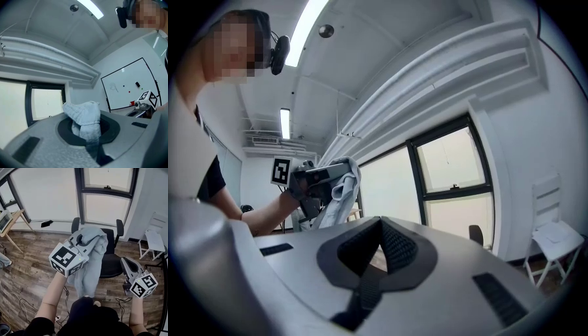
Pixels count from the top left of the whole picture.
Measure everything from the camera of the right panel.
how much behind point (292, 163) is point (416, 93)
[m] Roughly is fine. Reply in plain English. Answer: by 0.71 metres
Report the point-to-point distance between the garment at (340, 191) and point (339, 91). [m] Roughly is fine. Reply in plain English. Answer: ~2.26 metres
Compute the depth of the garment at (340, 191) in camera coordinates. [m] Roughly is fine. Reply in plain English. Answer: Its depth is about 0.20 metres.
